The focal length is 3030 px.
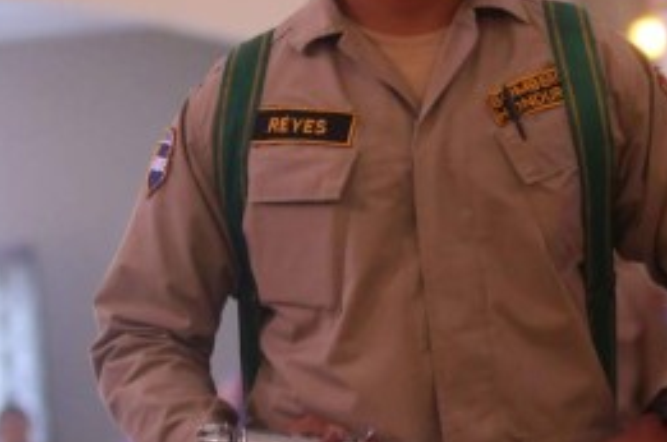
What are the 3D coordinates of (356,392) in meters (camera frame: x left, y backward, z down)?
(-0.03, -3.44, 0.19)

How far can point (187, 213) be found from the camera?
11.9 ft

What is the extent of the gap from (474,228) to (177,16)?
17.6 metres

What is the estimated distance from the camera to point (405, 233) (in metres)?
3.50

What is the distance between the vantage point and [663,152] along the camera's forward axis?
358 cm

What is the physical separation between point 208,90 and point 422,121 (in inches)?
11.6

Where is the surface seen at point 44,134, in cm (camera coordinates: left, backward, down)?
(242, -2561, -73)

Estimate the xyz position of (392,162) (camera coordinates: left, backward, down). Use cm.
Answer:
(-7, -351, -7)

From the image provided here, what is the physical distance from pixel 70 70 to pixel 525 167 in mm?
22166

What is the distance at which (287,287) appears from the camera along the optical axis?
354cm

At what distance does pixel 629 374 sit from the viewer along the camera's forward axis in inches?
318

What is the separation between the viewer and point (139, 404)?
3565mm

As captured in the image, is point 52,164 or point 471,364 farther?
point 52,164

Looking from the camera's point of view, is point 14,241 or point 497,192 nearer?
point 497,192

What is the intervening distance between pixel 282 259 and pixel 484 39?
359 mm

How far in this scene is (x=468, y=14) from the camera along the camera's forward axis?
11.9 ft

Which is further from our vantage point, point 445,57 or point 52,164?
point 52,164

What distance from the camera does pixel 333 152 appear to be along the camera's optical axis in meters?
3.51

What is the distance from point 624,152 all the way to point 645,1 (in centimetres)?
1268

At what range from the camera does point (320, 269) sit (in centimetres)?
350

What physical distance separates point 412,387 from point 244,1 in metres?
17.5
